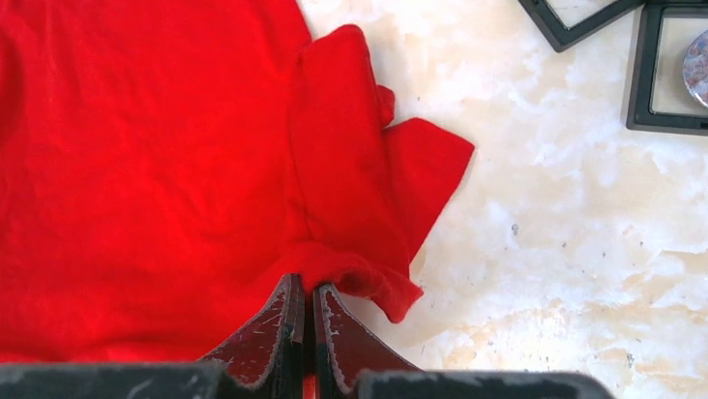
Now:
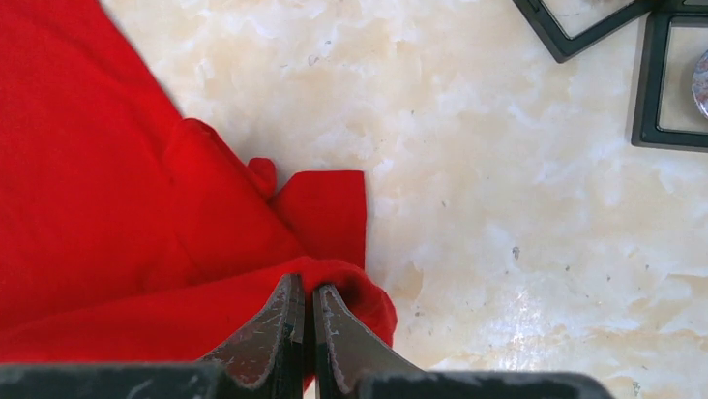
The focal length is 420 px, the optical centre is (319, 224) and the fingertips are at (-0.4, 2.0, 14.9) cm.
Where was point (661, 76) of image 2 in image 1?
[653, 64]
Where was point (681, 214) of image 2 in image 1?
[674, 194]
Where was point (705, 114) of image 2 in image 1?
[696, 97]
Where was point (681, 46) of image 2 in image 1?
[673, 35]
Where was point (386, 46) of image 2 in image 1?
[394, 38]
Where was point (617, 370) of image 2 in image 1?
[612, 342]
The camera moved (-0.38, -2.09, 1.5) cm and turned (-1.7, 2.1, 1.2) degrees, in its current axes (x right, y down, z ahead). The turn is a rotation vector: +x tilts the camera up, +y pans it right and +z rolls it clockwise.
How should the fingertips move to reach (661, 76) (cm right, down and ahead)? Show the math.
Same point in image 1: (653, 64)
Lens distortion: small
Corrected for the turn = (653, 64) rotated by (1.7, -2.1, -1.2) degrees = (629, 48)
Disparity in x = 629 - 661 = -32 px
Pixels from centre = 629 - 319 = 310 px
Depth = (focal length × move right - pixels from centre × move ahead) / disparity = (420 × (-0.38) - 310 × 1.5) / (-32) = (-159.6 - 465) / (-32) = -624.6 / (-32) = 19.5 cm
Right of the camera ≈ 16.1 cm
Down from the camera ≈ -7.0 cm
Offset = (right, down, depth) - fingertips = (16.1, -7.0, 19.5) - (-0.4, 2.0, 14.9) = (16.5, -9.0, 4.6) cm
Would closing now pinch that exact spot? no
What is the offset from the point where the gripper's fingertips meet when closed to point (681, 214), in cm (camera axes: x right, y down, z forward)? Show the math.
Same point in image 1: (674, 194)
Lens distortion: small
Corrected for the turn = (674, 194) rotated by (1.7, -2.1, -1.2) degrees = (649, 175)
Disparity in y = 175 - 214 = -39 px
Pixels from centre = 175 - 224 = -49 px
Depth = (focal length × move down - pixels from centre × move ahead) / disparity = (420 × (-2.09) - (-49) × 1.5) / (-39) = (-877.8 - (-73.5)) / (-39) = -804.3 / (-39) = 20.6 cm
Right of the camera ≈ 18.1 cm
Down from the camera ≈ -0.5 cm
Offset = (right, down, depth) - fingertips = (18.1, -0.5, 20.6) - (-0.4, 2.0, 14.9) = (18.5, -2.5, 5.7) cm
Would closing now pinch that exact spot? no
